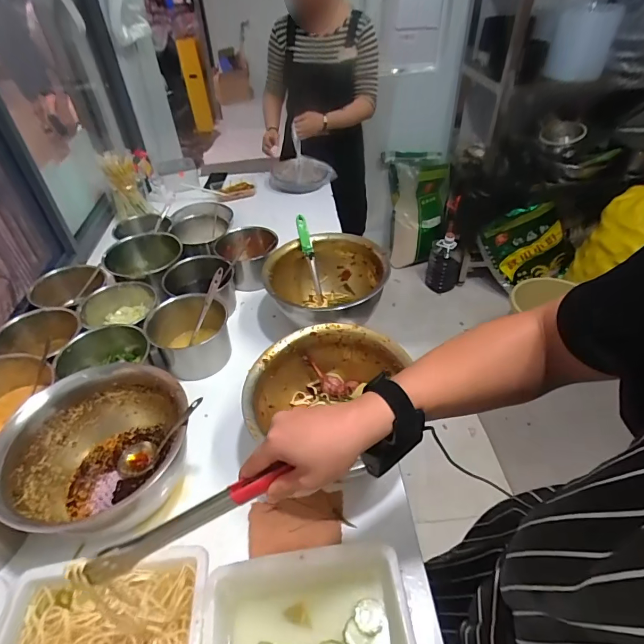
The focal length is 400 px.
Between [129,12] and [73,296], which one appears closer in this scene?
[73,296]

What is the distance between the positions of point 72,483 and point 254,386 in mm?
370

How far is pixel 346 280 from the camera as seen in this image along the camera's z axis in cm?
107.1

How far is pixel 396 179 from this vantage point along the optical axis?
2.203m

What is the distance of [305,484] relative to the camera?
0.376 m

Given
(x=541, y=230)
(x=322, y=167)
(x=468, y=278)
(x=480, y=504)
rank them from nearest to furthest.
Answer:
(x=480, y=504) < (x=322, y=167) < (x=541, y=230) < (x=468, y=278)

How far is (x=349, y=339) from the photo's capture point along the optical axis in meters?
0.767

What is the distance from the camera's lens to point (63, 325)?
92.2 centimetres

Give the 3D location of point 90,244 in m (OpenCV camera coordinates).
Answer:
(-0.782, -0.262, 1.360)

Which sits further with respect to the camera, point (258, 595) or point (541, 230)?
point (541, 230)

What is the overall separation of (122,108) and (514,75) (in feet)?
5.361

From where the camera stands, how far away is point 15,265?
0.982 m

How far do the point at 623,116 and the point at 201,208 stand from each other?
2190 millimetres

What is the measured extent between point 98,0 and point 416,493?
6.341 feet

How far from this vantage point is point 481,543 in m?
0.613

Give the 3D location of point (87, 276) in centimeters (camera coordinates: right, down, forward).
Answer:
(-59.7, -11.6, 102.3)

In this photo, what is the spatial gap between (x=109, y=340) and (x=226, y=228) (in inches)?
19.63

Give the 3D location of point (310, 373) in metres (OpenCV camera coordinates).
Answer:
(-0.023, 0.105, 0.812)

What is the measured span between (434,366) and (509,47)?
191.4 cm

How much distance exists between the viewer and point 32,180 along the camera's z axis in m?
1.001

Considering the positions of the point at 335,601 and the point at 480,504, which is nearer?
the point at 335,601

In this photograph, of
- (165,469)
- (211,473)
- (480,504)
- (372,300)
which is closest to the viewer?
(165,469)

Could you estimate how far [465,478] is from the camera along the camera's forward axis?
1335mm
